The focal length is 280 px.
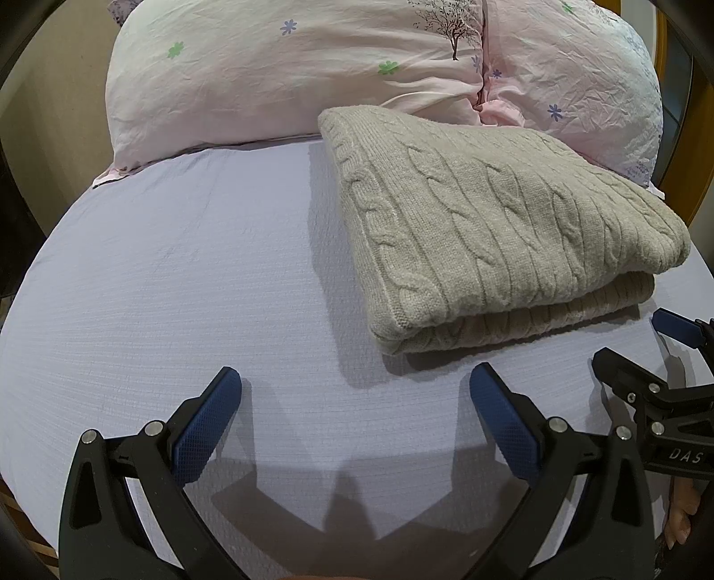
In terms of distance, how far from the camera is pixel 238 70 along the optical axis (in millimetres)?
185

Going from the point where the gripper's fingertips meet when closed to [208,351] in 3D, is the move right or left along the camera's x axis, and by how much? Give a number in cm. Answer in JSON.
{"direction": "left", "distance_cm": 6.6}

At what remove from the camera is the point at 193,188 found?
20.0cm

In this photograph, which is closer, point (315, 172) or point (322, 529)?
point (322, 529)

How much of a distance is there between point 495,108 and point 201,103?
334mm

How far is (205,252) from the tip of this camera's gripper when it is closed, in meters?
0.110

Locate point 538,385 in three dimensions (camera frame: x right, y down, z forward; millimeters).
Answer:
(86, 43, 104)

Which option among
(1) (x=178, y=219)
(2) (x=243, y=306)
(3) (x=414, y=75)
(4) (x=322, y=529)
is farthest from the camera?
(3) (x=414, y=75)

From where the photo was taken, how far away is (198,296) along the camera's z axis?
12.8 centimetres

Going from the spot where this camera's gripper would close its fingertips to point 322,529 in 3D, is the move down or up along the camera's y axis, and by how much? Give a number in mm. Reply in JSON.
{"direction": "down", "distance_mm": 49}

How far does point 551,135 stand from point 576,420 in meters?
0.345

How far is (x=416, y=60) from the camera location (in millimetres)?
202

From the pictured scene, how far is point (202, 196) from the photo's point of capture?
0.188m

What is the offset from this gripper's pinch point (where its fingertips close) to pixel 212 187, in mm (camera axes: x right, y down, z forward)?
(-120, -124, 66)

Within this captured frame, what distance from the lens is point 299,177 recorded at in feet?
0.641

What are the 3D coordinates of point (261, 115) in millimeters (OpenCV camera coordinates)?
(-96, -181, 226)

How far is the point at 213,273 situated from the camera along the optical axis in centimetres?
13.8

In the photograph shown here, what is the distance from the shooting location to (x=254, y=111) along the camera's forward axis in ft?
0.727

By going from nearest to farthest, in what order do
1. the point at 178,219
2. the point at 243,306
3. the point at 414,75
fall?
the point at 243,306 < the point at 178,219 < the point at 414,75

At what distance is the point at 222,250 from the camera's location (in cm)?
14.9

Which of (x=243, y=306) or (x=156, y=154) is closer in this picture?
(x=243, y=306)

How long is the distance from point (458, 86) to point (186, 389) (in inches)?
13.68

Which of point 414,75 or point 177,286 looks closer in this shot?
point 177,286

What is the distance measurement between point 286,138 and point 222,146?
0.074 metres

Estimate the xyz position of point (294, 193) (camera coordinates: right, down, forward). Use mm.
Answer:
(-43, -71, 183)

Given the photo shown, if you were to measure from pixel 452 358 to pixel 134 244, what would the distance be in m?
0.224

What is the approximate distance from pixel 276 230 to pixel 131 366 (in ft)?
0.377
